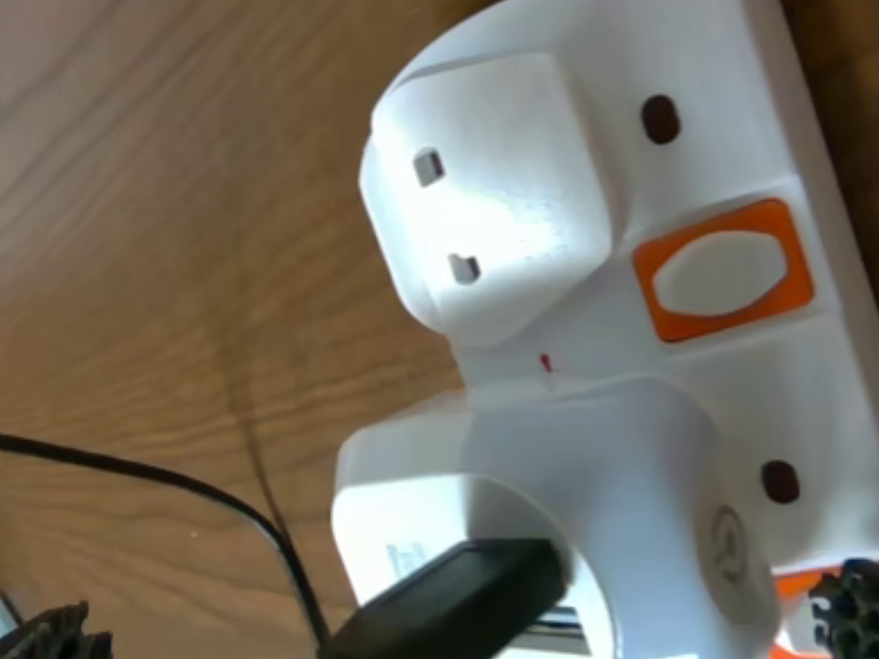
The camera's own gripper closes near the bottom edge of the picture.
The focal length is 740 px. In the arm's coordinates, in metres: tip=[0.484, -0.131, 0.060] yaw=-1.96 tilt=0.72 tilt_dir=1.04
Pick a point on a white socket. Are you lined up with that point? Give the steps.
White socket: pixel (621, 266)
Where the gripper would land if lowered straight down: (665, 463)
Error right in the picture ≈ 0.002 m
Error up in the picture ≈ 0.043 m
Picture right, in the arm's axes = (cos(yaw), sin(yaw)) = (cos(-1.96), sin(-1.96)) = (-0.379, -0.925)
Picture up, in the arm's axes = (-sin(yaw), cos(yaw)) = (0.925, -0.379)
Move = error right × picture right + error up × picture up = 0.002 × (-0.379, -0.925) + 0.043 × (0.925, -0.379) = (0.039, -0.018) m
Goal = tip + move = (0.484, -0.131) + (0.039, -0.018) = (0.523, -0.149) m
Distance to move = √(0.039² + (-0.018)²) = 0.043 m
Lined up (within 0.02 m)? 0.043 ≥ 0.02, so no
